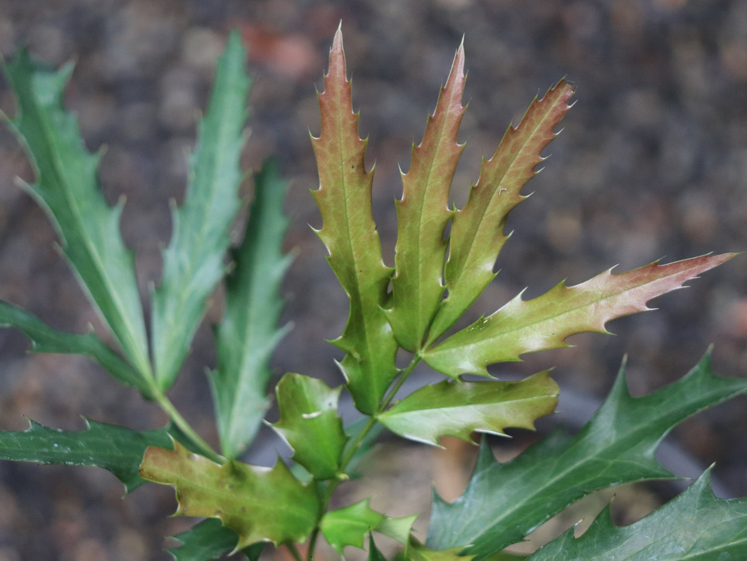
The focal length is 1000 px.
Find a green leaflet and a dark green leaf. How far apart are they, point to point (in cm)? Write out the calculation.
Green leaflet: at (353, 241), depth ≈ 20.7 cm
Dark green leaf: at (203, 216), depth ≈ 27.8 cm
Gap in the image plane ≈ 4.4 cm
Depth gap = 27.8 - 20.7 = 7.1 cm
Straight-line distance = sqrt(gap in the image plane^2 + depth gap^2) = sqrt(4.4^2 + 7.1^2) = 8.4 cm
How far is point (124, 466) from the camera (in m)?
0.225
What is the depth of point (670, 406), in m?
0.229
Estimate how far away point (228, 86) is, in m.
0.273
